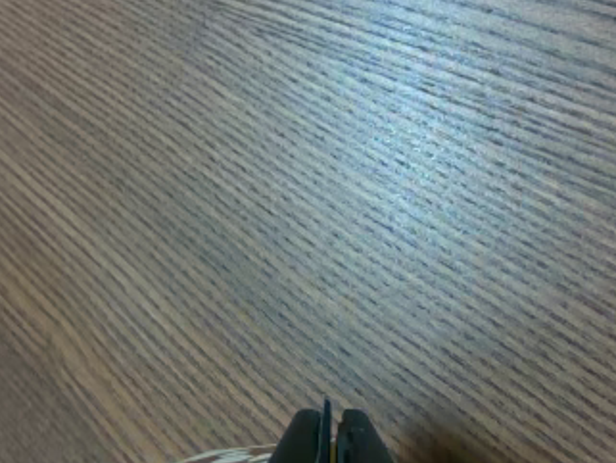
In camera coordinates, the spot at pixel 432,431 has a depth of 109 mm.
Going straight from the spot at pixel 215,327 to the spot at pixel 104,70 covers 75 mm.
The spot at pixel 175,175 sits 146 mm from the camera.
